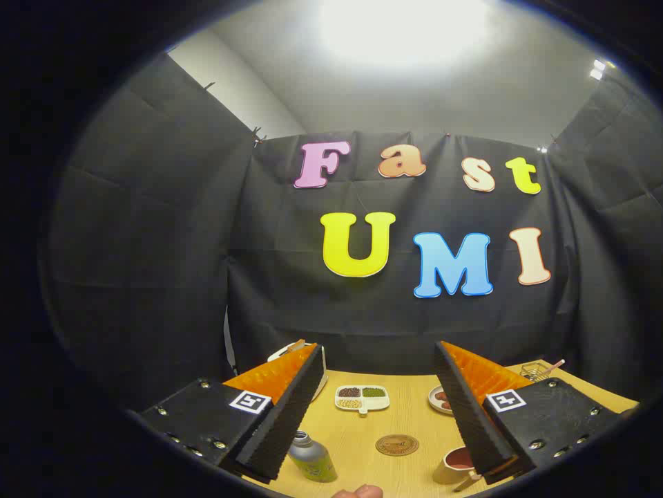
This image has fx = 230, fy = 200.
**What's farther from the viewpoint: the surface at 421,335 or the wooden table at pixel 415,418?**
My answer is the surface at 421,335.

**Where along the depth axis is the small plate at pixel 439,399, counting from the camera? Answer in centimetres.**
The small plate at pixel 439,399 sits about 44.9cm away.

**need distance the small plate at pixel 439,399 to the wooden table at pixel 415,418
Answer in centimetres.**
11.2cm or so.

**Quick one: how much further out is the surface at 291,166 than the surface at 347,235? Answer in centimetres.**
Around 16.4cm, I think.

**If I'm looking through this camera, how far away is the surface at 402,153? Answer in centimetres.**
The surface at 402,153 sits about 102.6cm away.

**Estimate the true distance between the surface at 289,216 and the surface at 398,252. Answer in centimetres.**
My estimate is 52.2cm.

